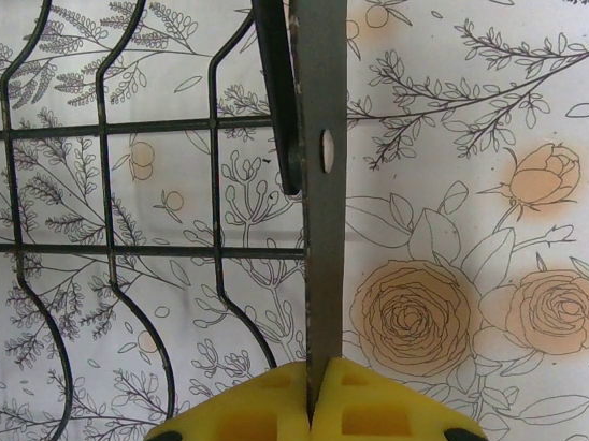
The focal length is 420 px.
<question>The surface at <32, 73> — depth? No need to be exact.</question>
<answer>6 in</answer>
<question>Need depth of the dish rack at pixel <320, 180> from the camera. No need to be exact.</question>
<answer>3 in</answer>
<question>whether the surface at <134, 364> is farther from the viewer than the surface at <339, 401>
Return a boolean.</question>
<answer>True</answer>
